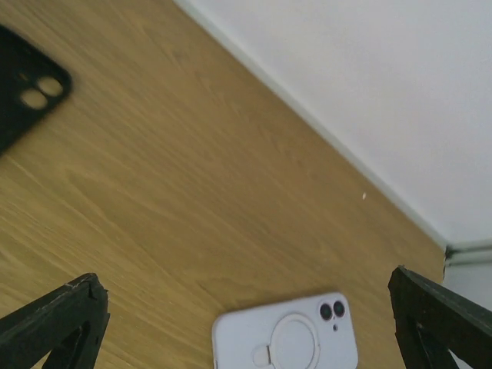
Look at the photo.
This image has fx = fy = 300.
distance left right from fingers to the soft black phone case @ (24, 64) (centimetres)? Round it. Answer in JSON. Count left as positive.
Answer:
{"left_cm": 18}
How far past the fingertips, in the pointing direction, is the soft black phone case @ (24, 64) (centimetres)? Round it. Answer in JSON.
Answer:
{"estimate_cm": 18}
